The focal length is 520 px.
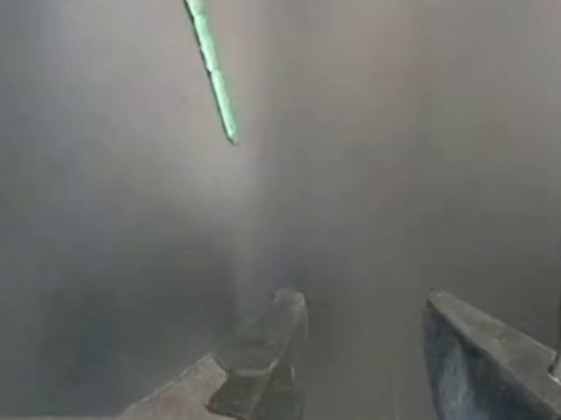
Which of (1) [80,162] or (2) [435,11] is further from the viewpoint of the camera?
(2) [435,11]

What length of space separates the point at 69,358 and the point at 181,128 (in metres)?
0.09

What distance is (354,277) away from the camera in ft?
0.64

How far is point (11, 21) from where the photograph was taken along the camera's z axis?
0.18 meters

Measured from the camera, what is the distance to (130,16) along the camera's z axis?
185mm

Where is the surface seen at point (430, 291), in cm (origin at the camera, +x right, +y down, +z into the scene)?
(5.9, 3.2, 19.9)

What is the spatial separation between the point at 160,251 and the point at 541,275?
154mm

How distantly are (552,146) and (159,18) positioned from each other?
0.17 meters

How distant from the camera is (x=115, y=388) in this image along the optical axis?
0.578ft

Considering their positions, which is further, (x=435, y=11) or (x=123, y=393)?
(x=435, y=11)

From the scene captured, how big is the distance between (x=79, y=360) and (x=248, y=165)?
8.7cm

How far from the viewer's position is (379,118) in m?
0.20

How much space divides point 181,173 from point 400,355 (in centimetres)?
10.7

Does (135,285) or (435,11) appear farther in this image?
(435,11)

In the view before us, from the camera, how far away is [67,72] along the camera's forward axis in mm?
180

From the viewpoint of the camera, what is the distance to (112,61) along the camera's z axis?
0.601 ft

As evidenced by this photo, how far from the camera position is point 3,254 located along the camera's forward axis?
17.3cm

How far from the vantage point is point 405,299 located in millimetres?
197

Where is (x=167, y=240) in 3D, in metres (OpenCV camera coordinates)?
(-0.039, 0.011, 0.182)

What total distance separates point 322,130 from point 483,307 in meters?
0.10

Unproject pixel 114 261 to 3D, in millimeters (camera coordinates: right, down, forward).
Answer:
(-56, 17, 179)
